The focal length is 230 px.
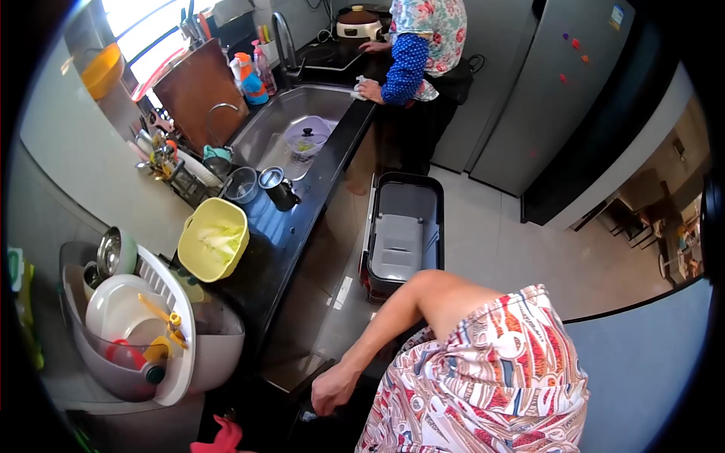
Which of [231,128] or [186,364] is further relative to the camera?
[231,128]

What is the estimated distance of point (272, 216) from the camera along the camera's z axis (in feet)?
5.10

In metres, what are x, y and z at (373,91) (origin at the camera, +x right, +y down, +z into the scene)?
(0.038, -0.514, 0.785)

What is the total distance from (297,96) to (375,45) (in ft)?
1.48

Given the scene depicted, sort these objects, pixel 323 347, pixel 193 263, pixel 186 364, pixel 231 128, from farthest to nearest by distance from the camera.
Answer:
pixel 323 347, pixel 231 128, pixel 193 263, pixel 186 364

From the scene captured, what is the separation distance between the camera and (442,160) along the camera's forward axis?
1.59 m

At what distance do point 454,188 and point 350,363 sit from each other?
59.58 inches

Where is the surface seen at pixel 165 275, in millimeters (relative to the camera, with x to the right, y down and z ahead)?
(-365, 90, 304)

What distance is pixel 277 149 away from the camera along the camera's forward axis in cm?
95.1

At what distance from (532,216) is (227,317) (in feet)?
6.19

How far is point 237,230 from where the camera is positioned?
589 mm

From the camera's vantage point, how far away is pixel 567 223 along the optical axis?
4.436 feet

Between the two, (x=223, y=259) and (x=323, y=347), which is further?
(x=323, y=347)

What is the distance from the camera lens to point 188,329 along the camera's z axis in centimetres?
26.2

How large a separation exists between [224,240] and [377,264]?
0.54m

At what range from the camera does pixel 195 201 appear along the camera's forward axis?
1.799 feet

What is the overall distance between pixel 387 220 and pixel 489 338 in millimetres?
756

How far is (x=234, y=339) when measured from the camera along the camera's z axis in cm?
39.4

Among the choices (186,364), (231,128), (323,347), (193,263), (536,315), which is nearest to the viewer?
(536,315)

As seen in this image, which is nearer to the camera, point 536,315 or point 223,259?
point 536,315

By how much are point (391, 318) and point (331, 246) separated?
97.1 centimetres

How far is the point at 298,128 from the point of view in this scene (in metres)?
0.98

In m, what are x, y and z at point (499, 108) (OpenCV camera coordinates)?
(0.740, -0.643, 0.995)
